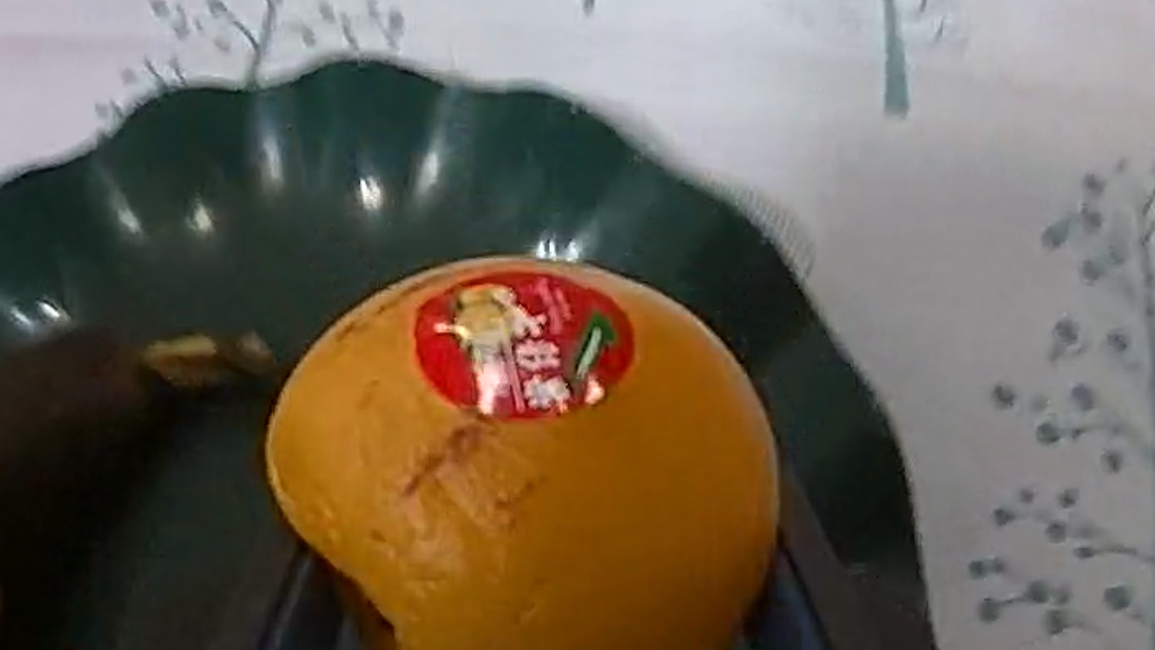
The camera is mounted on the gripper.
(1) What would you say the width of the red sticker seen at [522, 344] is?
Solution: 2.2 centimeters
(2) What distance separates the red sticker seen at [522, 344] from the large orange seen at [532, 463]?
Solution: 1.2 centimeters
